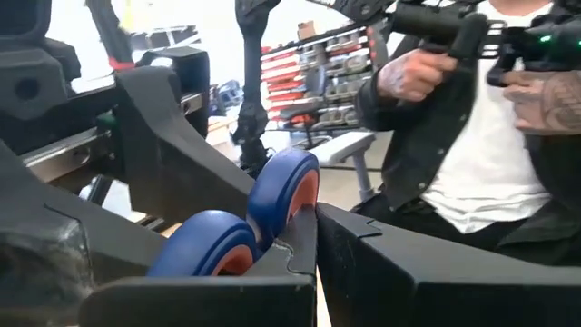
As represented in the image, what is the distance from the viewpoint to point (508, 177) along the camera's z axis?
48.3 cm

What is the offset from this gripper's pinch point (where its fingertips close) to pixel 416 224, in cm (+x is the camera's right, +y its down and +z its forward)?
(23.0, 9.5, 46.1)

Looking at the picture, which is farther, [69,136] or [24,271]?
[69,136]

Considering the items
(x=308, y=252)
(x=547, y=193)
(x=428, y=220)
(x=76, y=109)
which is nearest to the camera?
(x=308, y=252)

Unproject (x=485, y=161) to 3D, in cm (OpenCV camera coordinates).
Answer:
(32.7, -0.9, 49.7)

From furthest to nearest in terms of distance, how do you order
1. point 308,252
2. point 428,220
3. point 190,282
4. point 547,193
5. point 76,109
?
point 428,220 > point 547,193 > point 76,109 > point 308,252 > point 190,282

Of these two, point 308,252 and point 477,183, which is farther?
point 477,183

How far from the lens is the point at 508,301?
0.035 meters

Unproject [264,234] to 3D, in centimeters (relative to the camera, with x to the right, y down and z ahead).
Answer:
(-0.8, 2.0, 8.5)

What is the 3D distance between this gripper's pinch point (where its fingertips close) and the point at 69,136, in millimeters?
100

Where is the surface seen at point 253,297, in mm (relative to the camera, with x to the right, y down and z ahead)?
(-5, 16, 35)

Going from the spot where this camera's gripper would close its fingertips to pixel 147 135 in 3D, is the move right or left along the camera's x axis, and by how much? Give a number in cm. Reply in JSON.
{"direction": "left", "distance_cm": 6.8}

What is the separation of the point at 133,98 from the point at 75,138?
0.026 m

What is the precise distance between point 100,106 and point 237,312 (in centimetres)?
11.4

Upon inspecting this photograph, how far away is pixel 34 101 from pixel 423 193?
58.0 centimetres

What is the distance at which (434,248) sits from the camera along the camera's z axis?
0.194 ft

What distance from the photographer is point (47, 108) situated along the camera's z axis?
101 millimetres

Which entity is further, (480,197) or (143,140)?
(480,197)

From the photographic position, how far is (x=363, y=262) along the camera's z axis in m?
0.062

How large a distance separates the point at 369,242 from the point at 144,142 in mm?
97

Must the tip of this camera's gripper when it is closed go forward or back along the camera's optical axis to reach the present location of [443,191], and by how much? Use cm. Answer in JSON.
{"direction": "forward", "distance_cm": 43.2}

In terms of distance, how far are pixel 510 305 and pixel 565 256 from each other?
54.3 centimetres

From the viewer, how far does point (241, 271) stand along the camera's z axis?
0.072 meters

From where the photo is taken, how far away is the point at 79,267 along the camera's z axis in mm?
81

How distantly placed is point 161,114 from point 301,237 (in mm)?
78

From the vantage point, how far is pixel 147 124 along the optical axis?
114 mm

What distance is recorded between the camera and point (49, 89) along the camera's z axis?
10.0 centimetres
